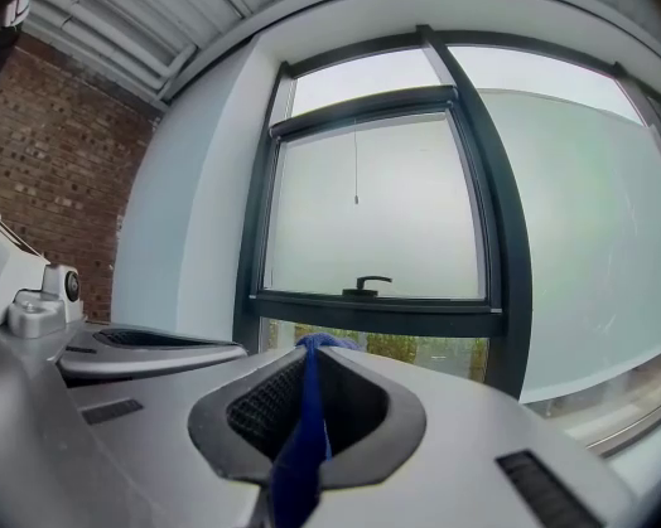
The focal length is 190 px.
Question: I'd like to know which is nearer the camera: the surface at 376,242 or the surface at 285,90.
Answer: surface at 376,242

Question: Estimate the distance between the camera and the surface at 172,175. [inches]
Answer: 24.4

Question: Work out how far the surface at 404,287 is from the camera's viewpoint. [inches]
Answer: 23.1

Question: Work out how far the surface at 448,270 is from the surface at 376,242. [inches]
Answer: 9.7

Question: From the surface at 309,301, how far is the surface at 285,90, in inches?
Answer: 50.4

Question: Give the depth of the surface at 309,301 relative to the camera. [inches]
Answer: 25.4

